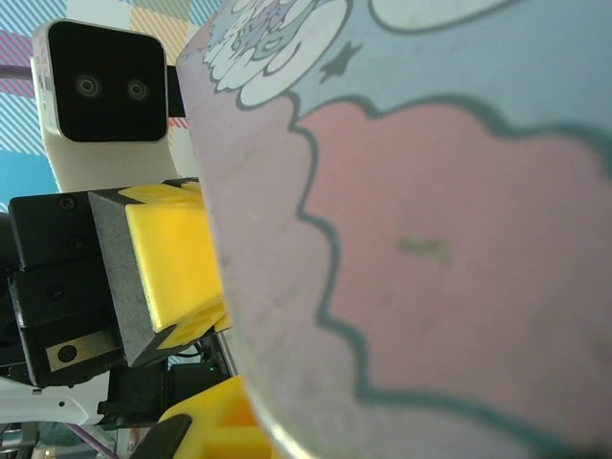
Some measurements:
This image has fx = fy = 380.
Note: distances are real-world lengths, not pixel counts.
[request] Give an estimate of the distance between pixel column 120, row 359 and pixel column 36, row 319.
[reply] That's roughly 1.5 in.
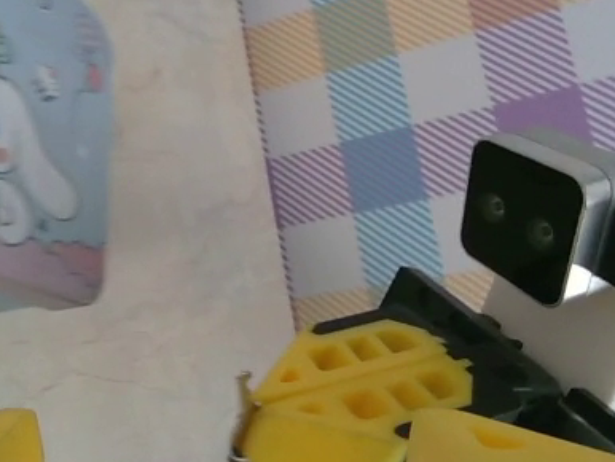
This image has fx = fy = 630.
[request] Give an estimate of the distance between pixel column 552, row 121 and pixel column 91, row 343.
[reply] That's roughly 22.0 in.
